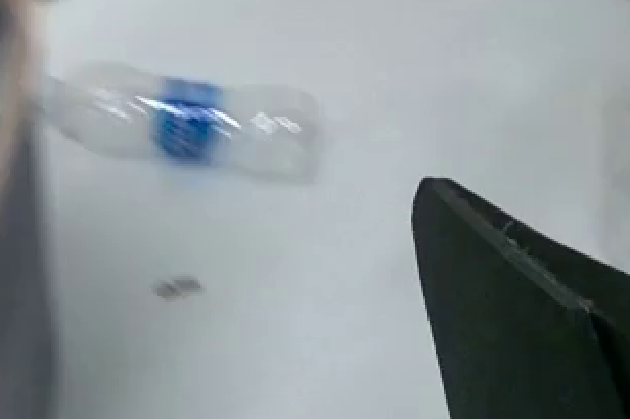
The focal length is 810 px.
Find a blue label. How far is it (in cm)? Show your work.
Position in the image: (189, 103)
Opposite edges: (188, 82), (188, 162)
Size in pixels = 162 − 82 = 80 px
True size ≈ 6.2 cm
Distance from the camera = focal length × true size ÷ size in pixels = 810 × 6.2 ÷ 80 = 62.8 cm
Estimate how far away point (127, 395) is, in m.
0.505
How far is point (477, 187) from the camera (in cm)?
62.7
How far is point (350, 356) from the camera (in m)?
0.530
